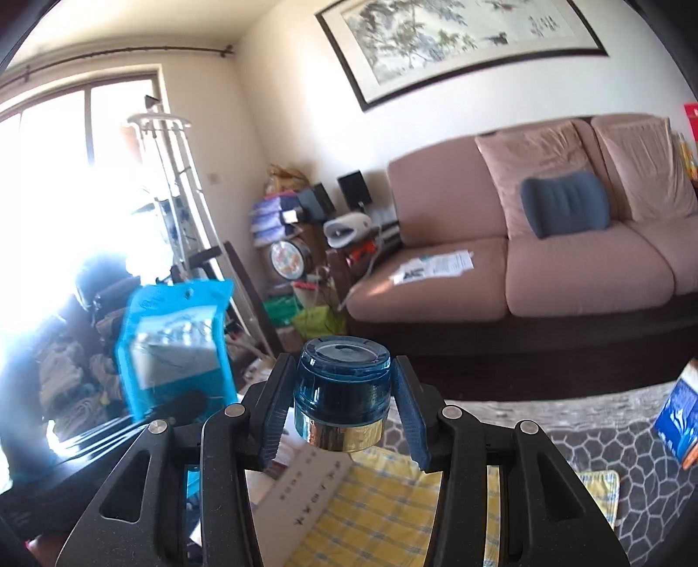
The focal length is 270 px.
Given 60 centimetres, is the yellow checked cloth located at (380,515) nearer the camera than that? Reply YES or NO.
YES
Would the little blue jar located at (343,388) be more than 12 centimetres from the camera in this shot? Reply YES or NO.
NO
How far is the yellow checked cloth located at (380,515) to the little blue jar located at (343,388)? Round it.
27 centimetres
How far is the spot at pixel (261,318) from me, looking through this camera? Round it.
125 centimetres
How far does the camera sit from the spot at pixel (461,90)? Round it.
106 centimetres
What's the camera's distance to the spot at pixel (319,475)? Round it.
27 centimetres
